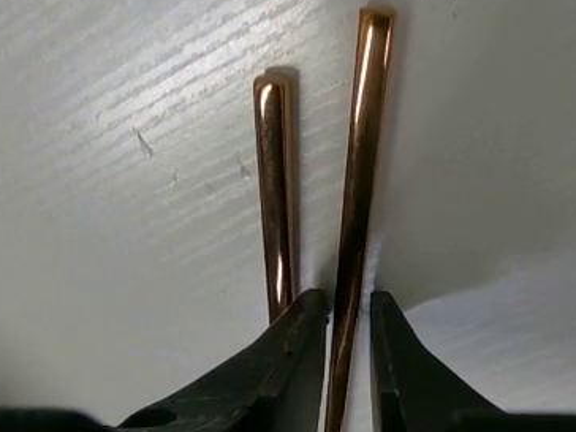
1. I'd like the distance from the camera to the spot at 94,208. Use a full sentence.
The spot at 94,208 has a depth from the camera of 15.4 cm.
2. Looking at this photo, would you say the spot at 159,260 is nearer to the camera than the spot at 515,230? Return a boolean.
False
3. Does the spot at 453,382 lie farther from the camera than the spot at 439,170? Return a boolean.
False
4. Now find how far the spot at 250,266 is from the spot at 73,95. Use a full sentence.
In the real scene, the spot at 73,95 and the spot at 250,266 are separated by 5.4 cm, point to point.
5. Determine whether the spot at 73,95 is positioned at a distance of less than 7 cm from the camera. Return a boolean.
False
6. What distance is the spot at 250,266 from the camera at? Use a full sentence.
The spot at 250,266 is at a depth of 15.1 cm.
